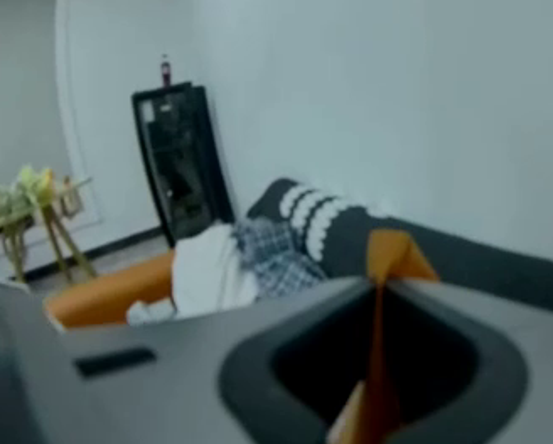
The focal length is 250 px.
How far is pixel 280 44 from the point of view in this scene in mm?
463

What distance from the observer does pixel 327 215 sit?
15.36 inches

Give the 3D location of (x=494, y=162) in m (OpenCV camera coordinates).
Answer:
(0.197, -0.045, 0.171)

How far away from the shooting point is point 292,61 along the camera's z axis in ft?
1.444

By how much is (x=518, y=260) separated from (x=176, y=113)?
143.8cm

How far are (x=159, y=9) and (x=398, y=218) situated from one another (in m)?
2.385

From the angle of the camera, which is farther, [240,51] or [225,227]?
[240,51]

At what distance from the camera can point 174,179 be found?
1437mm

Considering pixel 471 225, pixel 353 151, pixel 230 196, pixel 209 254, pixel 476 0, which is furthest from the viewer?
pixel 230 196

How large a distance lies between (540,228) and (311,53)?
423mm

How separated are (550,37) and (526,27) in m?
0.022

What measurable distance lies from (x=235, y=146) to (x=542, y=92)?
1.070 meters

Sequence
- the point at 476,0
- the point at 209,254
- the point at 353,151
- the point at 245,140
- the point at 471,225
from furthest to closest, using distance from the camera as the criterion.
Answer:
the point at 245,140 > the point at 209,254 > the point at 353,151 > the point at 471,225 > the point at 476,0

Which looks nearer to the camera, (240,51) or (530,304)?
(530,304)

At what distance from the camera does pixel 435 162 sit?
236mm

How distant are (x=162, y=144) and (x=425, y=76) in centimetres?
140.8

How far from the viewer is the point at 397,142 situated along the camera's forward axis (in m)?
0.277

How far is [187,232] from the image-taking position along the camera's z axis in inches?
61.53

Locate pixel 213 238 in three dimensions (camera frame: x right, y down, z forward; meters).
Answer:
(-0.122, 0.034, 0.530)

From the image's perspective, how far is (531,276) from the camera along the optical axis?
15.3 cm

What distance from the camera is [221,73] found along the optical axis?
38.44 inches

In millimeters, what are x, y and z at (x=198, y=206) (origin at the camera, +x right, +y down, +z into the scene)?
(-427, -73, 1474)

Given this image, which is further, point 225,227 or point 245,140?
point 245,140
